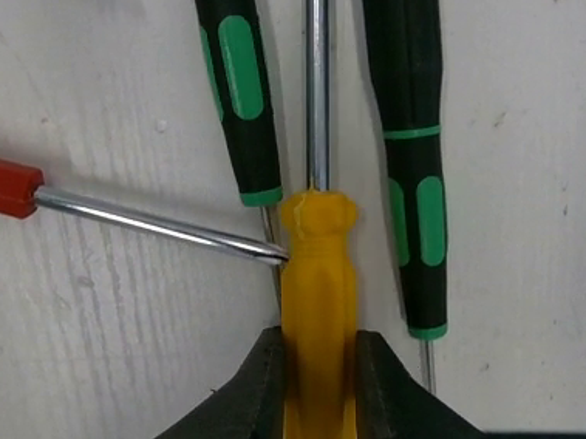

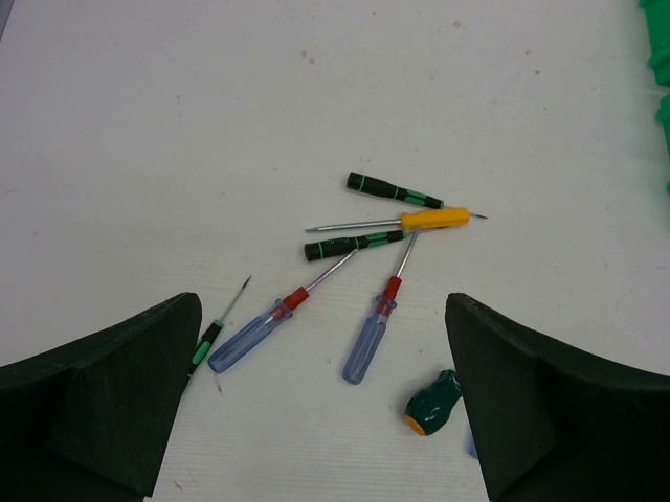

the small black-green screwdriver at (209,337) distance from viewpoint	347 millimetres.
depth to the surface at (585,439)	66 millimetres.
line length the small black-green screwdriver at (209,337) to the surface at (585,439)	321 millimetres.
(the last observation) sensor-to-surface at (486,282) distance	398 millimetres.
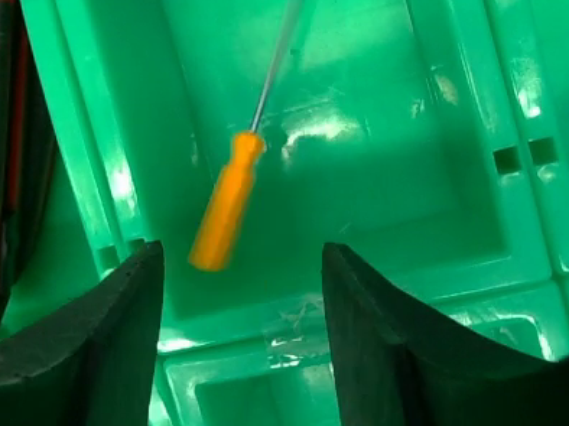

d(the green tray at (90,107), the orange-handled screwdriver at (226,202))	68 millimetres.
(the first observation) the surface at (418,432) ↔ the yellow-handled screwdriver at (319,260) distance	55 millimetres.
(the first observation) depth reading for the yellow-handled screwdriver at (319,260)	131 millimetres.
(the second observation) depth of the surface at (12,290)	345 millimetres.
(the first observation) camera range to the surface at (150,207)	143 millimetres.
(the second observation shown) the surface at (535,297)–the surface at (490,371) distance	331 millimetres.
